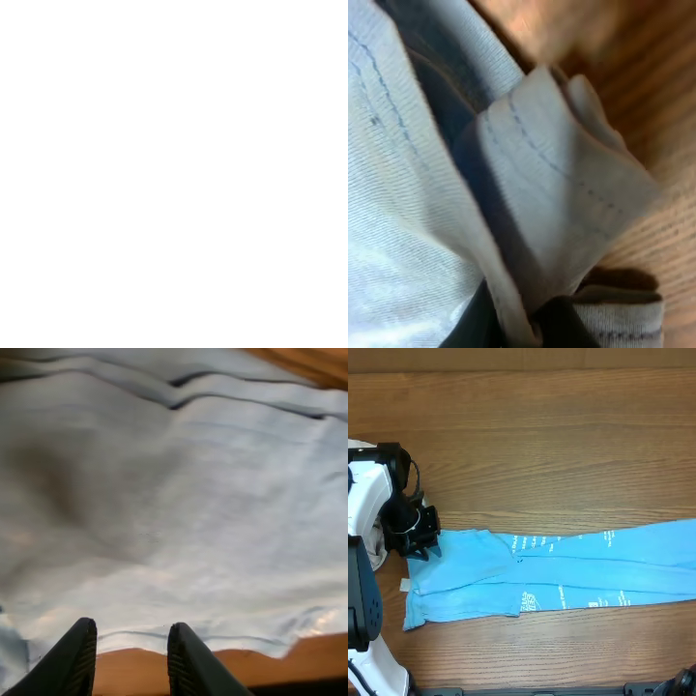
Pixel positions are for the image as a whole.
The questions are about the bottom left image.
[request] Say which is nearer to the lens: the spot at column 173, row 612 or the spot at column 304, row 615.
[reply] spot at column 173, row 612
[request] Need depth of the spot at column 245, row 596 from the camera. Answer in centimeters.
[reply] 17.0
[request] Checking: how far is the spot at column 276, row 603 from my camera right now in centimeters?
[reply] 18.8
